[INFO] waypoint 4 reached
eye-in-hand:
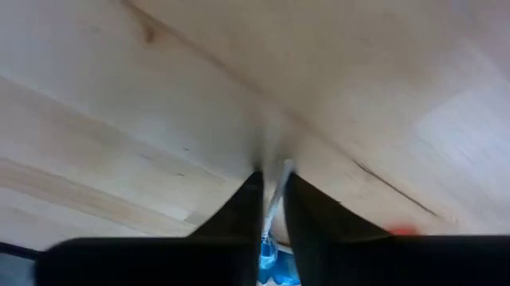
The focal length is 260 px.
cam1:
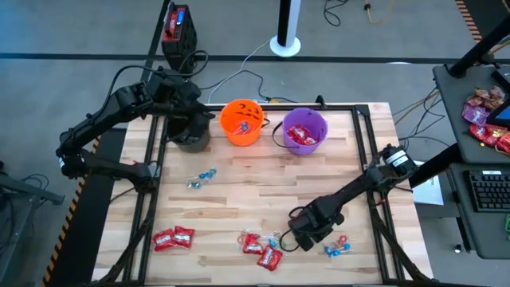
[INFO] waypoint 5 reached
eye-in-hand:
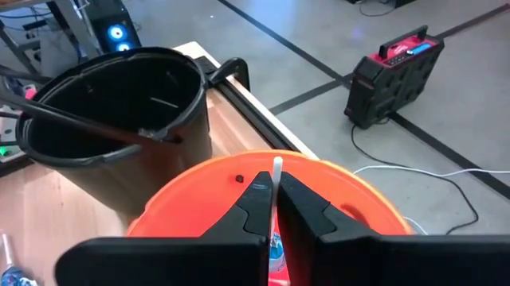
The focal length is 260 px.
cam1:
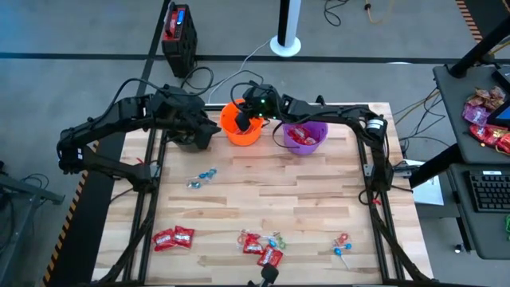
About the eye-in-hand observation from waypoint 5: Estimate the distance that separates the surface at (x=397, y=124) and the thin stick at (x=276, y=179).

165.1 centimetres

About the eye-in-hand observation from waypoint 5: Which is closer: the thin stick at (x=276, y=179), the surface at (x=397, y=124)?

the thin stick at (x=276, y=179)

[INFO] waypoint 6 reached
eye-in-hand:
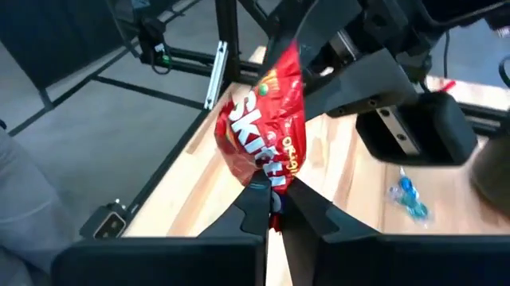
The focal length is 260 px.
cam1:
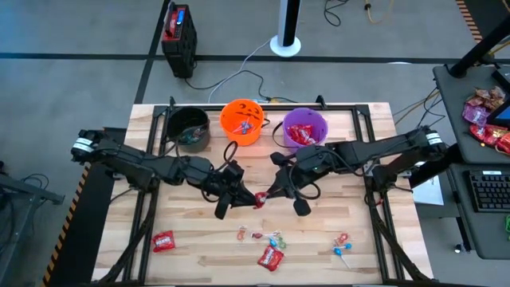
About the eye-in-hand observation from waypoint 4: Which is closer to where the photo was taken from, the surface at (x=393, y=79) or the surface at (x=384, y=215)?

the surface at (x=393, y=79)

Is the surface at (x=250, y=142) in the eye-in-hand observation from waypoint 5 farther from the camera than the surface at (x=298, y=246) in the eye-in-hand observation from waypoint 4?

yes

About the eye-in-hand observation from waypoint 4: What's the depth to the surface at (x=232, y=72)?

6.2 centimetres

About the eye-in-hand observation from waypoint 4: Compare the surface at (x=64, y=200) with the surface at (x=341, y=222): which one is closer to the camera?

the surface at (x=341, y=222)

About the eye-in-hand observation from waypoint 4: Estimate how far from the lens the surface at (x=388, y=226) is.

10.9 centimetres

